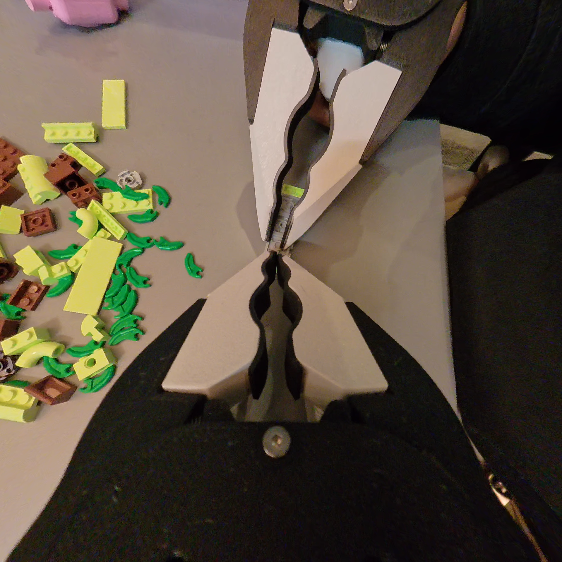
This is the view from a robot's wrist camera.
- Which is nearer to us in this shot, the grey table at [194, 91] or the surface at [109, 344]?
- It's the surface at [109, 344].
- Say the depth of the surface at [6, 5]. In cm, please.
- It's about 20.6 cm away.
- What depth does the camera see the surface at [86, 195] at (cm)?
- 15.7 cm, roughly.
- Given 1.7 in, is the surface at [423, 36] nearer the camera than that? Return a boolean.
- False
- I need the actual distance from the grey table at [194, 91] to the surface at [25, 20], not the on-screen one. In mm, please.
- I'd say 161 mm.
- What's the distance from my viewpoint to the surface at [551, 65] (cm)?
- Looks like 18.3 cm.
